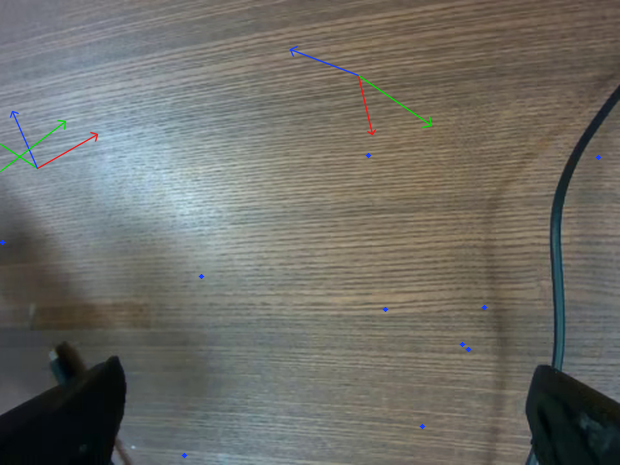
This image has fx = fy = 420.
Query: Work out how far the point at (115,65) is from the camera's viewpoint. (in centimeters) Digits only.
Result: 24.4
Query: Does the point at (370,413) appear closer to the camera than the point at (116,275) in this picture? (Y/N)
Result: Y.
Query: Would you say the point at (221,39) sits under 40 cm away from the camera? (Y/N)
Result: Y.
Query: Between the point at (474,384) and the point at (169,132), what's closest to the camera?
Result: point at (474,384)
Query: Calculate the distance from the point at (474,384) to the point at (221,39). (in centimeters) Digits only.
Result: 22.2
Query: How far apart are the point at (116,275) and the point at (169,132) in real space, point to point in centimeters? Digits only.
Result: 9.1
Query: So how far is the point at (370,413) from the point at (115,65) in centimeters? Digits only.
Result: 24.1
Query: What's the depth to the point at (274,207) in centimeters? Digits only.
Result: 22.5
